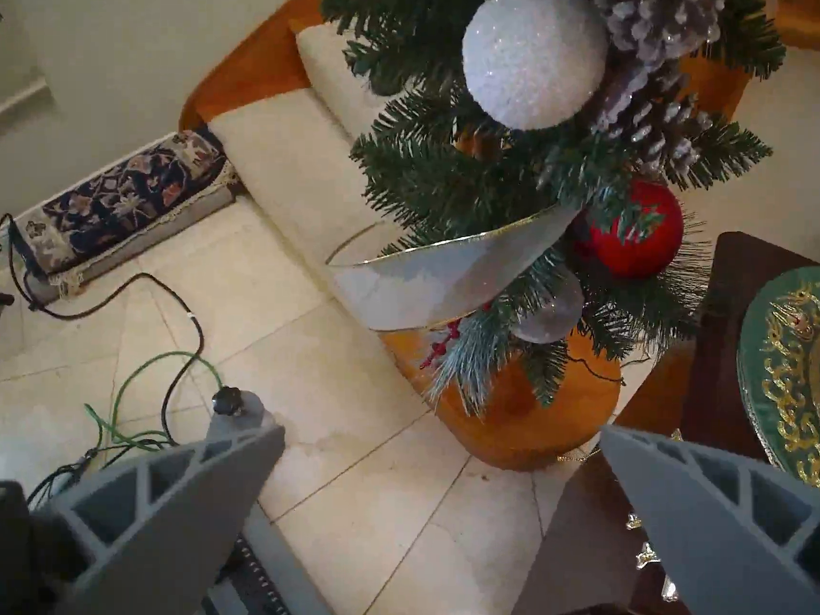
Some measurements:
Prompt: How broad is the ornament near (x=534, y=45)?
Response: 6.5 cm

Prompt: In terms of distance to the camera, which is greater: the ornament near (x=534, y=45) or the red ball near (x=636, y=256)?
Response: the red ball

